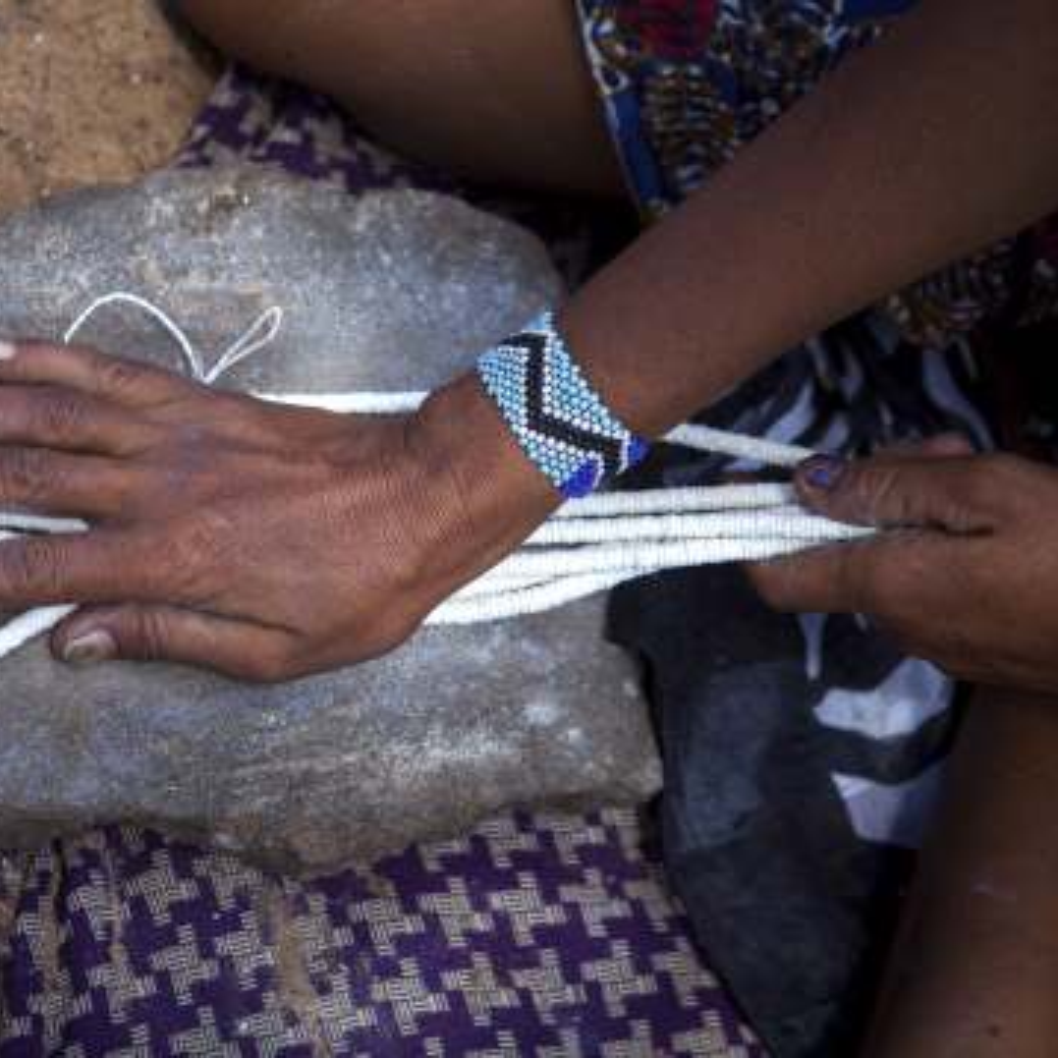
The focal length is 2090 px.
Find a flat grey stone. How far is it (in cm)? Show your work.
Location: (201, 720)
Opposite edges: (113, 190), (378, 856)
Size in pixels = sqrt((378 - 113)^2 + (856 - 190)^2) = 717 px
True size: about 21.6 cm
Distance from the camera = focal length * true size / size in pixels = 2090 * 21.6 / 717 = 63.0 cm
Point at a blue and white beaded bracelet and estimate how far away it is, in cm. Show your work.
Location: (555, 411)
Opposite edges: (505, 340), (602, 475)
Size in pixels = sqrt((602 - 505)^2 + (475 - 340)^2) = 166 px
True size: about 4.6 cm
Distance from the camera = focal length * true size / size in pixels = 2090 * 4.6 / 166 = 57.9 cm
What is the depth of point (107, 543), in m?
0.55
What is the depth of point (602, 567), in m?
0.63
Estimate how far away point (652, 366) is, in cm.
56.8
